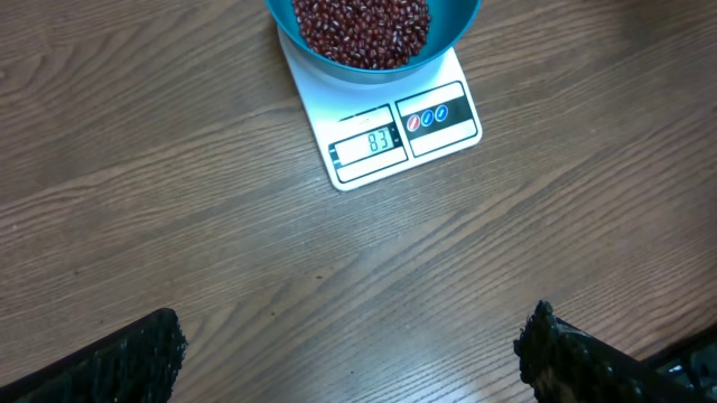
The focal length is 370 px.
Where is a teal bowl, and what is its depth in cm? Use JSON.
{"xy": [444, 29], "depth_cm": 30.2}
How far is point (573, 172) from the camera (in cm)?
36.7
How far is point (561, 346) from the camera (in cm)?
8.2
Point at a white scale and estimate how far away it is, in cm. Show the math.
Position in the image: (394, 124)
Edges: (307, 114), (457, 59)
Apparent span = √((457 - 307)² + (114 - 59)²) = 160 px
True span ≈ 15.1 cm
Distance from the camera = focal length · true span / apparent span = 370 · 15.1 / 160 = 34.9 cm
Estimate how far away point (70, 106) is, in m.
0.335
